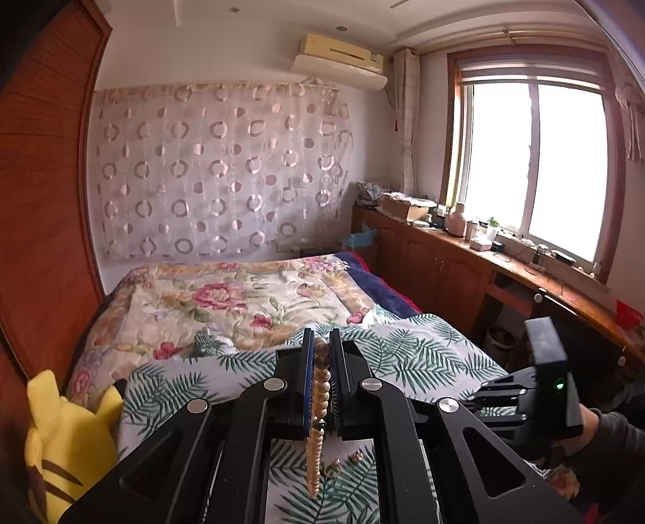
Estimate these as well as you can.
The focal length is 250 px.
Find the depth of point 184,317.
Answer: 90.3 centimetres, roughly.
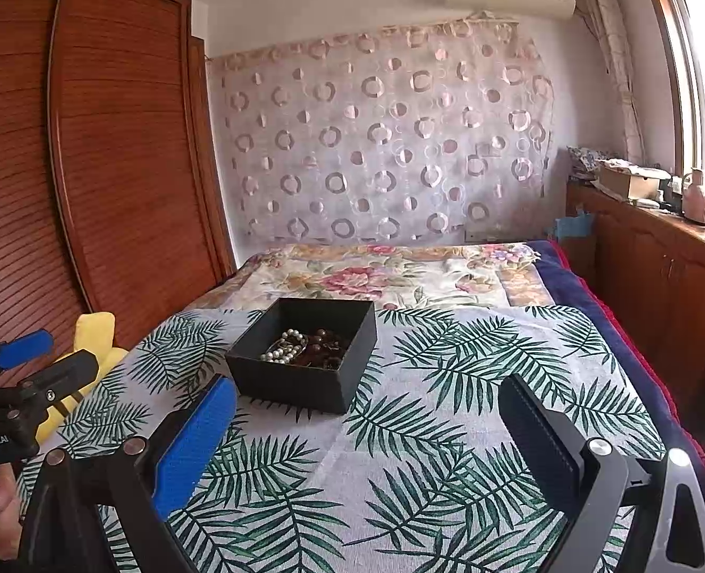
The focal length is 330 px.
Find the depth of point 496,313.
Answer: 41.1 centimetres, roughly.
